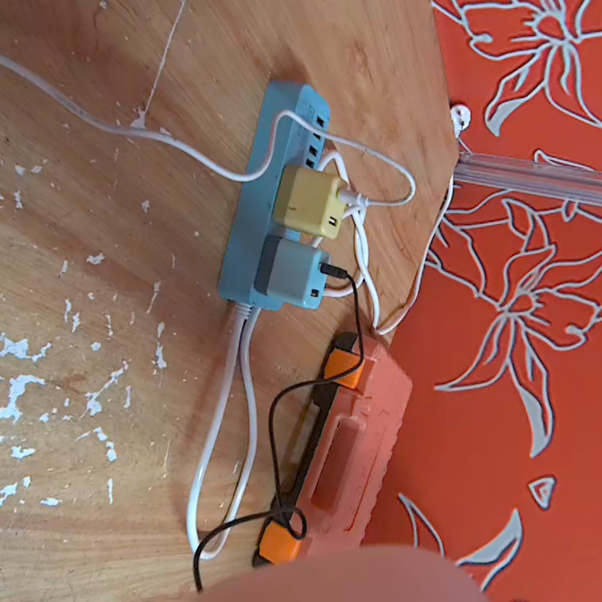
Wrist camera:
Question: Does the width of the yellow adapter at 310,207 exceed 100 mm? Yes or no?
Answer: no

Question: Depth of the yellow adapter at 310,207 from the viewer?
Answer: Looks like 37.6 cm.

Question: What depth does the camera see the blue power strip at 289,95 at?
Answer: The camera is 39.2 cm from the blue power strip at 289,95.

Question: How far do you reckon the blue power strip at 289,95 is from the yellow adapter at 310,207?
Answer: I get 8.4 cm.

